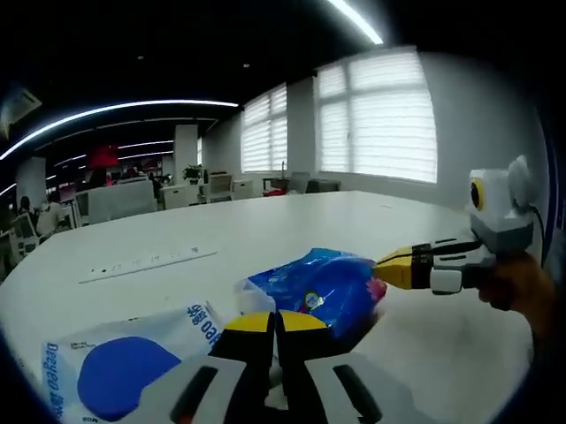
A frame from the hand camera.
> Do you think the long white strip at (146, 262) or the white table at (293, 222) is closer to the camera?
Options: the white table | the long white strip
the long white strip
> Check the photo: how much farther is pixel (252, 120) than the blue snack bag at (323, 284)?
Options: 552.0 cm | 346.9 cm
346.9 cm
> For this image, is pixel (300, 118) less than 500 cm away from the camera?
Options: No | Yes
Yes
> Work out how far the blue snack bag at (323, 284) is from the long white strip at (146, 262).
Options: 15.4 cm | 32.1 cm | 66.7 cm
32.1 cm
> Which of pixel (131, 191) and pixel (156, 153) is at the greater distance from the camera?
Options: pixel (131, 191) | pixel (156, 153)
pixel (156, 153)
> Need the farther of pixel (398, 204) and pixel (273, 248) from the camera.
Options: pixel (273, 248) | pixel (398, 204)
pixel (398, 204)
